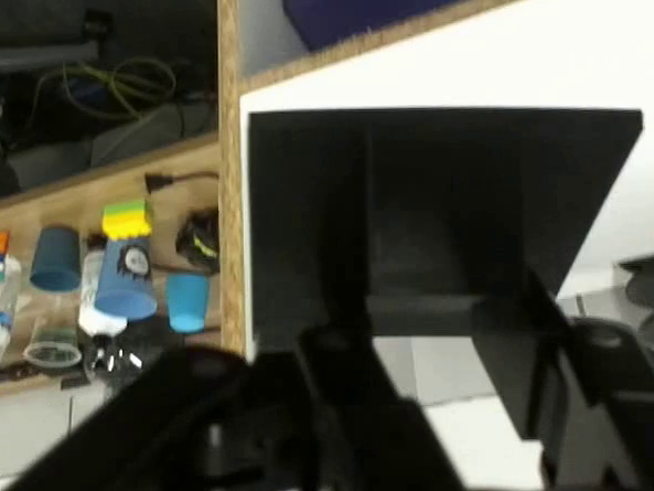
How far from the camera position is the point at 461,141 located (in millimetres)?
145

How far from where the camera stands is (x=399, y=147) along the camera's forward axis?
0.144 meters

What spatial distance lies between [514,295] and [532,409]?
0.024 m

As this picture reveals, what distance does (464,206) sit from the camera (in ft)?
0.493

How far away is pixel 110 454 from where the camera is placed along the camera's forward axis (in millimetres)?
99

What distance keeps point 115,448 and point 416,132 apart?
0.076m

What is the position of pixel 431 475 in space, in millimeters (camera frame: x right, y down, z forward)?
(12, 26, 90)

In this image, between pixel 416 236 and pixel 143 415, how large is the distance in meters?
0.065

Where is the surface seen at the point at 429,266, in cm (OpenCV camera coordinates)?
(1.9, 0.4, 15.3)

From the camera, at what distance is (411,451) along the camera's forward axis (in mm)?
95

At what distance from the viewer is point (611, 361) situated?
123 millimetres

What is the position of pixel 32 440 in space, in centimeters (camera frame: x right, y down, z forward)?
(-67.1, 44.5, 179.5)

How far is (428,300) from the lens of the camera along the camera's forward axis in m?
0.156

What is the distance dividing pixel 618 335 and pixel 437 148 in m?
0.044

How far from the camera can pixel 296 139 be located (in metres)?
0.142

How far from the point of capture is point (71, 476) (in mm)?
94
